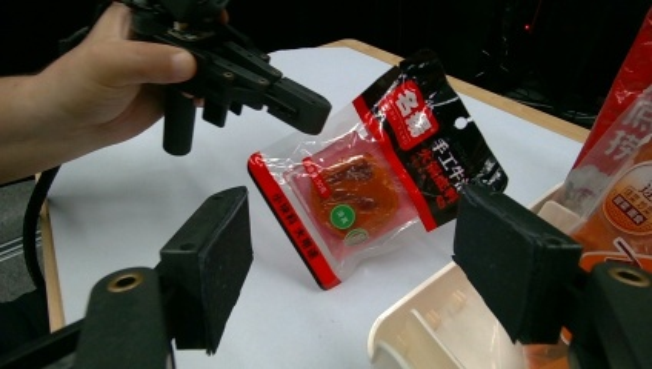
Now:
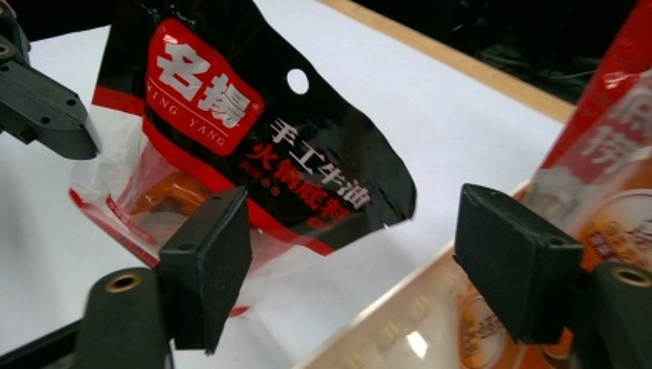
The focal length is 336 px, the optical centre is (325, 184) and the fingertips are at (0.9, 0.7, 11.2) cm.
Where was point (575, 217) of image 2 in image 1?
[602, 192]
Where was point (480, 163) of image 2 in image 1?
[517, 178]
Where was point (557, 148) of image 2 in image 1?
[583, 151]
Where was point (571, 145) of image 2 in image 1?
[593, 146]
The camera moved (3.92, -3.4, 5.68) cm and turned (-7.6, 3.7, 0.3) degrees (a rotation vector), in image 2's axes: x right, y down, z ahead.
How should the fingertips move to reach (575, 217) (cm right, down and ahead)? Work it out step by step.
Same point in image 1: (602, 192)
Lens distortion: small
Without the rotation = (602, 192) rotated by (7.6, -3.7, -0.3) degrees = (569, 147)
Parallax in y = 147 - 217 = -70 px
Pixels from centre = 147 - 184 = -37 px
Depth = (focal length * move down - pixels from centre * move ahead) / parallax = (336 * (-3.4) - (-37) * 5.68) / (-70) = (-1142.4 - (-210.16)) / (-70) = -932.24 / (-70) = 13.3 cm
Right of the camera = (x - centre x) * depth / focal length = (575 - 325) * 13.3 / 336 = 9.9 cm
Down from the camera = (y - centre y) * depth / focal length = (217 - 184) * 13.3 / 336 = 1.3 cm
From the fingertips = (right, down, depth) - fingertips = (9.9, 1.3, 13.3) - (0.9, 0.7, 11.2) = (9.0, 0.6, 2.1) cm
Between the fingers? no
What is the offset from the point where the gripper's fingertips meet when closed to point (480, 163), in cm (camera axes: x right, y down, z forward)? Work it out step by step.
Same point in image 1: (517, 178)
Lens distortion: small
Without the rotation = (517, 178) rotated by (7.6, -3.7, -0.3) degrees = (491, 133)
Parallax in y = 133 - 163 = -30 px
Pixels from centre = 133 - 184 = -51 px
Depth = (focal length * move down - pixels from centre * move ahead) / parallax = (336 * (-3.4) - (-51) * 5.68) / (-30) = (-1142.4 - (-289.68)) / (-30) = -852.72 / (-30) = 28.4 cm
Right of the camera = (x - centre x) * depth / focal length = (480 - 325) * 28.4 / 336 = 13.1 cm
Down from the camera = (y - centre y) * depth / focal length = (163 - 184) * 28.4 / 336 = -1.8 cm
From the fingertips = (right, down, depth) - fingertips = (13.1, -1.8, 28.4) - (0.9, 0.7, 11.2) = (12.2, -2.5, 17.2) cm
Between the fingers? no
